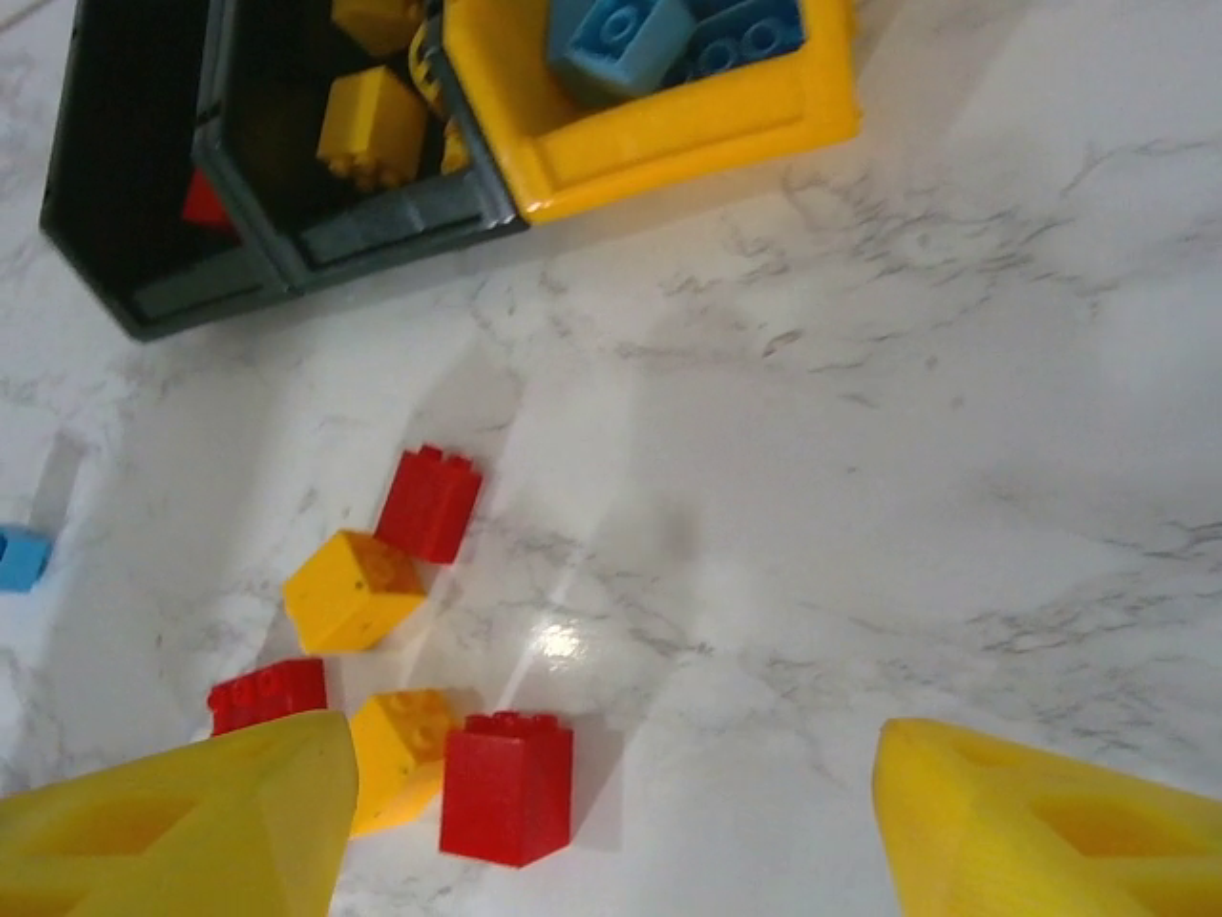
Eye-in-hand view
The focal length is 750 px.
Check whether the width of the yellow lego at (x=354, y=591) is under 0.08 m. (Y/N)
Y

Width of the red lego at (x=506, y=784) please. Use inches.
~1.7 in

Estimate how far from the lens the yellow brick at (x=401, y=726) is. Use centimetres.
~26.1 cm

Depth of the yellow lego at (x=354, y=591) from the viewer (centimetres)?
~28.0 cm

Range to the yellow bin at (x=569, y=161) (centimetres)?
~26.1 cm

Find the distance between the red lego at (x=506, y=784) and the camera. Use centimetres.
~23.5 cm

